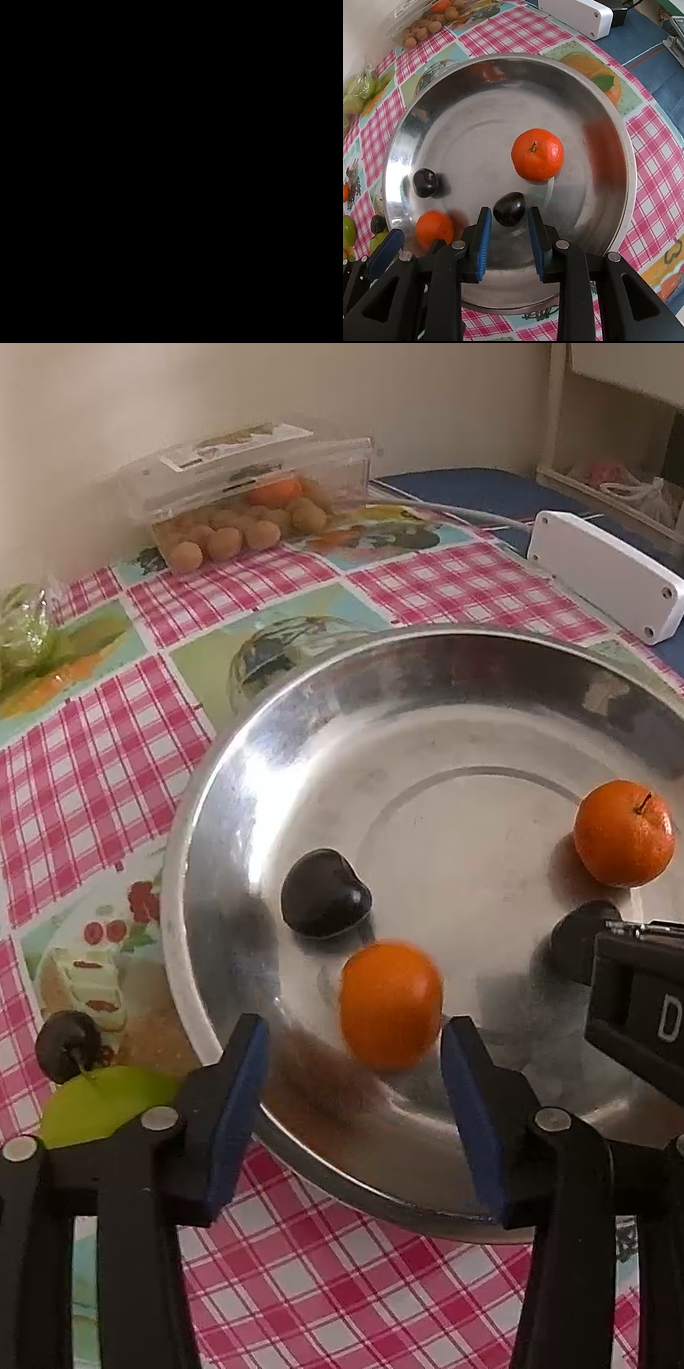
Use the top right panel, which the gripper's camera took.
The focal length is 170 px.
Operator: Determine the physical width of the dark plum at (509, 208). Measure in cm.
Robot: 2.4 centimetres.
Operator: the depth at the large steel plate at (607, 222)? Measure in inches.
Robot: 4.2 inches.
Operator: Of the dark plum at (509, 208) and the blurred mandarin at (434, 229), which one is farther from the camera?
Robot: The blurred mandarin.
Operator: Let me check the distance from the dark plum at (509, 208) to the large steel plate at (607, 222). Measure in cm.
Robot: 7.3 centimetres.
